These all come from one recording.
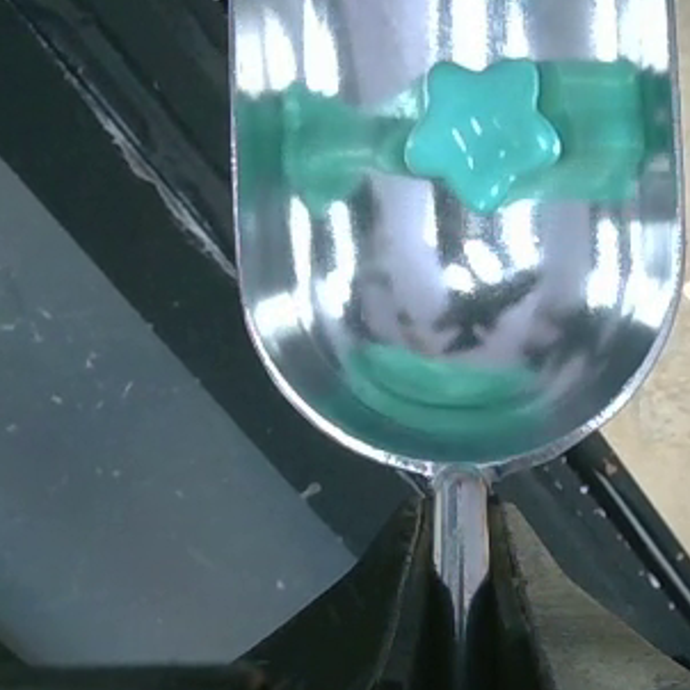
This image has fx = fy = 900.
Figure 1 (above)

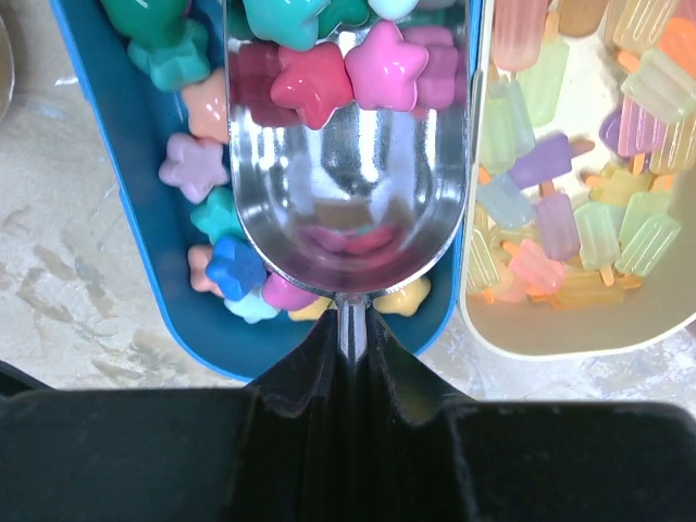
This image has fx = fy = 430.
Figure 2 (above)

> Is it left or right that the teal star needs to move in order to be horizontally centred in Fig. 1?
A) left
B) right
A
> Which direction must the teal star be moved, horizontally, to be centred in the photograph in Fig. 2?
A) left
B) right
B
